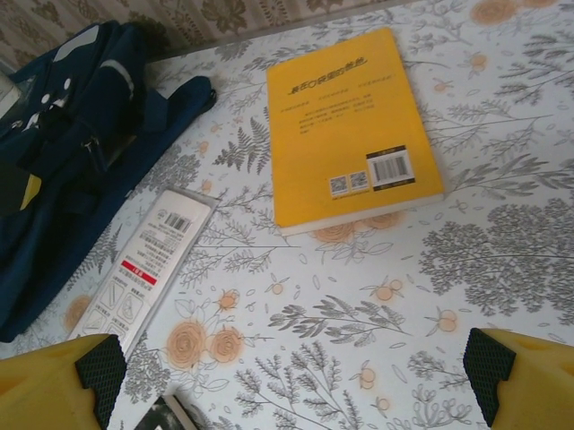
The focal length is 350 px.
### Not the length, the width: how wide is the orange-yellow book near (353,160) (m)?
0.139 m

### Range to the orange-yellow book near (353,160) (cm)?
31.0 cm

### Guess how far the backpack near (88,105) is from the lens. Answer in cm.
38.4 cm

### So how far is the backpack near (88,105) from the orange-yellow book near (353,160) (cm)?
29.8 cm

